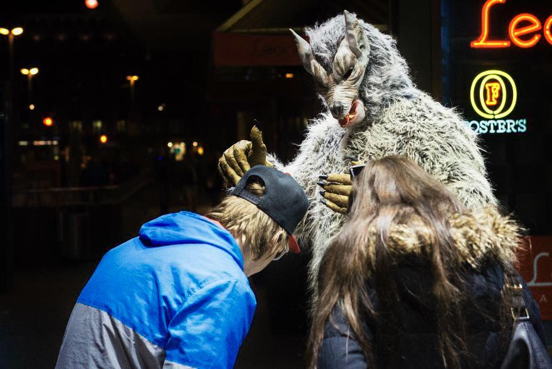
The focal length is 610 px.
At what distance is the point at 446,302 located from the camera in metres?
1.48

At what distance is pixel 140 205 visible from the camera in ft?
66.7

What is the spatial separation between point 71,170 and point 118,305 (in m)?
32.0

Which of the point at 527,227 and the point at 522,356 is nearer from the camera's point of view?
the point at 522,356

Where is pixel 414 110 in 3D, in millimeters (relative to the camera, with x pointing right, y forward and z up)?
(589, 2580, 311)

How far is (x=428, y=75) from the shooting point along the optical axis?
10.9 feet

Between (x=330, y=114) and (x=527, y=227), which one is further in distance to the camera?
(x=527, y=227)

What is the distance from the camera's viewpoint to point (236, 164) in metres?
2.58

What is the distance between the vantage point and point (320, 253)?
104 inches

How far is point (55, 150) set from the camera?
38.0 meters

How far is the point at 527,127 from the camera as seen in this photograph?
12.9 feet

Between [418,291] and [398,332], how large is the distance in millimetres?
114

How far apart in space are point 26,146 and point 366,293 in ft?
144

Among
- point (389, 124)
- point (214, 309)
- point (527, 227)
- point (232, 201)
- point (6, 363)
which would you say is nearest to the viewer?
point (214, 309)

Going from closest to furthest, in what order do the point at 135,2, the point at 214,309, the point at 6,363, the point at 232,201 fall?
the point at 214,309, the point at 232,201, the point at 6,363, the point at 135,2

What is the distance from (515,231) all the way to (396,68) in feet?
3.66

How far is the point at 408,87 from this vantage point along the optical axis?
8.84 feet

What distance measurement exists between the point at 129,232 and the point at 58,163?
5.60 metres

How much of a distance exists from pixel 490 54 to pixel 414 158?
1776 millimetres

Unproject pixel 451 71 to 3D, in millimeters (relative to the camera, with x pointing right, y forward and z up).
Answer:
(1075, 3721, 690)

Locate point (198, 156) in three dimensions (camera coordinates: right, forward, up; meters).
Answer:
(-5.61, 44.09, 2.04)

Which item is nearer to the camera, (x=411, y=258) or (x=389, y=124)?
(x=411, y=258)

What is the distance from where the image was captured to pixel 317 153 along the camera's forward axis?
2.83 m
